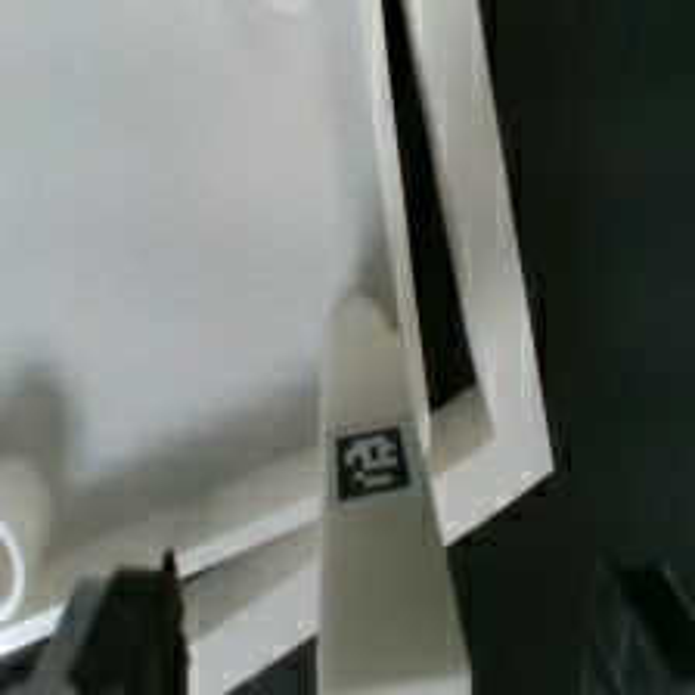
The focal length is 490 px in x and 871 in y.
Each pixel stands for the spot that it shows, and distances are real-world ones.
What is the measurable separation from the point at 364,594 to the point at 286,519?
100 millimetres

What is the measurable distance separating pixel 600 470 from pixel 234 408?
17.6 centimetres

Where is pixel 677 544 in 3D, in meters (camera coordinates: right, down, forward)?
(0.166, 0.058, 0.251)

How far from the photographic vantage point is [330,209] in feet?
0.673

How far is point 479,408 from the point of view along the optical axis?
0.696 feet

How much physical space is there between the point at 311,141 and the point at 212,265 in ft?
0.169

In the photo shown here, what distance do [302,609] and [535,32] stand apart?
6.53 inches

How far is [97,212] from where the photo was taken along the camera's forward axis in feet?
0.658

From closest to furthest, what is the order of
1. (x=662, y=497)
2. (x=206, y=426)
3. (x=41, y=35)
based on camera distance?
(x=41, y=35) → (x=206, y=426) → (x=662, y=497)

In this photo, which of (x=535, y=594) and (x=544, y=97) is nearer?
(x=544, y=97)

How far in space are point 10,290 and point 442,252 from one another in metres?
0.182

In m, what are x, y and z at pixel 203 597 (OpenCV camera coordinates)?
(-0.068, 0.066, 0.225)

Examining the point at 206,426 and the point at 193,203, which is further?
the point at 206,426

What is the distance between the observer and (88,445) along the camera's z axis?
0.726ft

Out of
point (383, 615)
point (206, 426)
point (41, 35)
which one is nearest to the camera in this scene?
point (383, 615)

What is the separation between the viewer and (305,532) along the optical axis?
215 mm

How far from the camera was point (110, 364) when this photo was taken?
21.4 cm

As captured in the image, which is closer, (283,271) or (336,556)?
(336,556)

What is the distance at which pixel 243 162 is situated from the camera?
0.200 meters

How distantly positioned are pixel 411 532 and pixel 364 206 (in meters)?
0.105

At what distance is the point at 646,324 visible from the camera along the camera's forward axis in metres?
0.226

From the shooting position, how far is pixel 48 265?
20.4 cm

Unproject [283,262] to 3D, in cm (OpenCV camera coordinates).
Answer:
(-2.9, -1.9, 20.9)
